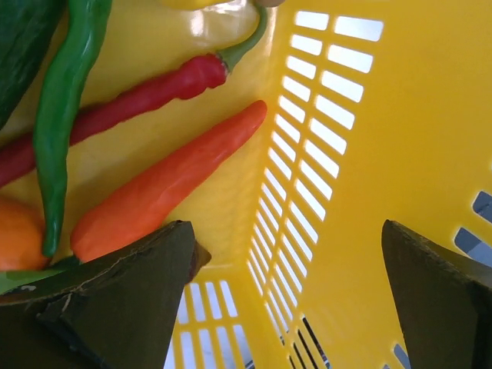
Suppose someone nudged the red chili located at (x=113, y=104) farther from the gripper. In the camera's view, would it shift left or right?
left
Should someone push the slim green pepper located at (x=59, y=115) rightward, as the camera sees it, to bring it within the gripper's reach?
yes
Would a rightward sideways sweep of the gripper, in the camera's view, be the direction that could clip the red chili located at (x=113, y=104)?
no
